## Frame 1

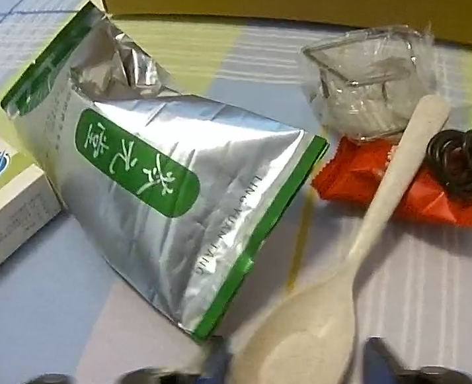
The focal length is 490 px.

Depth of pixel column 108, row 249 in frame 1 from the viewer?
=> 18.9 cm
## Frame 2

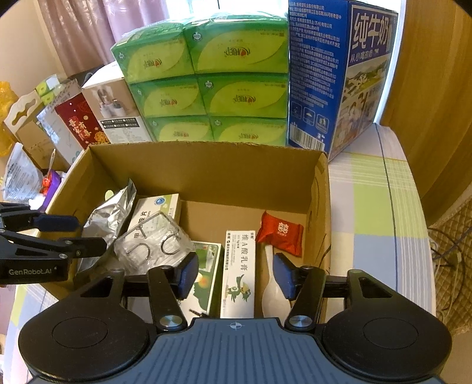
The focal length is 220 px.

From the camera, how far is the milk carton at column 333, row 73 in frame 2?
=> 22.9 cm
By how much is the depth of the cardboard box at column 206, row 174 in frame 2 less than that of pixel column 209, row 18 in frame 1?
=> 4.9 cm
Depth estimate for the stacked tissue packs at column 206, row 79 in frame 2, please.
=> 28.8 cm
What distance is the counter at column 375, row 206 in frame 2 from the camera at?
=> 31.0 cm
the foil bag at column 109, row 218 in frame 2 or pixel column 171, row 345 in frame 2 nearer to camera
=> pixel column 171, row 345 in frame 2
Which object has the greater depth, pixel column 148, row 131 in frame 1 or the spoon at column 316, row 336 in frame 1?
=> pixel column 148, row 131 in frame 1
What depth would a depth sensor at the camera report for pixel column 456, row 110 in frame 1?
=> 25.1 cm
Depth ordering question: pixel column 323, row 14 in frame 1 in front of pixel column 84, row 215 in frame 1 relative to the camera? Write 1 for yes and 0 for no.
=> 0
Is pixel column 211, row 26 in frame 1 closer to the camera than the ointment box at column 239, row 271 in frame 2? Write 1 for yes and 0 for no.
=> 0
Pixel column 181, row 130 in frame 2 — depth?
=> 39.0 cm
